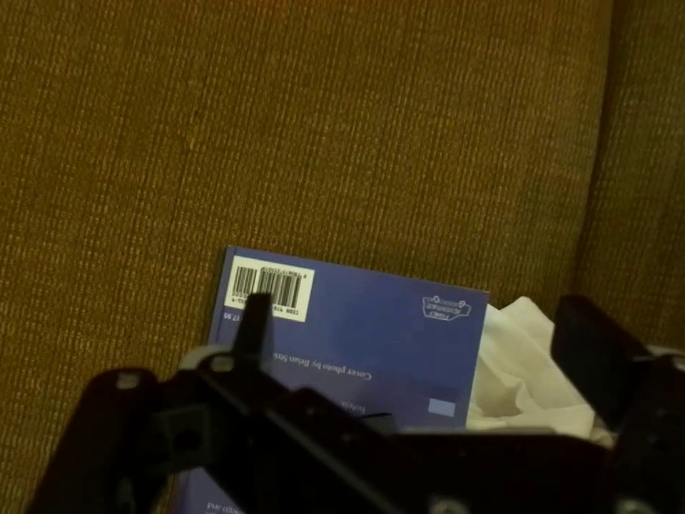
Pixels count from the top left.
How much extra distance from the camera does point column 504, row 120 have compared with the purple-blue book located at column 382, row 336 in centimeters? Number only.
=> 4.5
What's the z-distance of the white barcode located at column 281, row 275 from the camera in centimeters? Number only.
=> 30.4
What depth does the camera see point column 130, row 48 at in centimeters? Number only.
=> 32.2
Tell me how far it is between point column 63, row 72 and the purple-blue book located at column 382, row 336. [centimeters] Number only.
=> 25.5
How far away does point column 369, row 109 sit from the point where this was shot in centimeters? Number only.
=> 32.9
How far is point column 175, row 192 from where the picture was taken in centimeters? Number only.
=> 31.8
